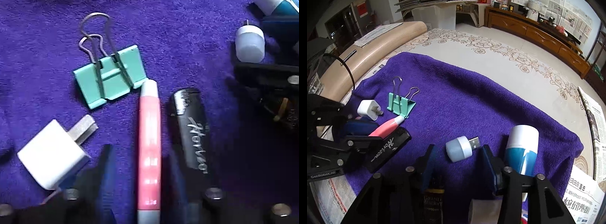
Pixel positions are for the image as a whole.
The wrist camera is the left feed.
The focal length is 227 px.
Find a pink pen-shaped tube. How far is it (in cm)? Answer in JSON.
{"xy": [149, 162], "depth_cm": 11.6}
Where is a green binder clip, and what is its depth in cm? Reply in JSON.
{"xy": [110, 77], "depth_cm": 13.4}
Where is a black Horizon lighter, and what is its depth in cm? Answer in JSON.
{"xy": [191, 133], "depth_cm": 12.4}
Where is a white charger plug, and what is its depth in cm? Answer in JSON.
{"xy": [51, 158], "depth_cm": 10.1}
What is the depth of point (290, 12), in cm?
15.3
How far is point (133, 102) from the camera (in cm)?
14.2
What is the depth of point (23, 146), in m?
0.13
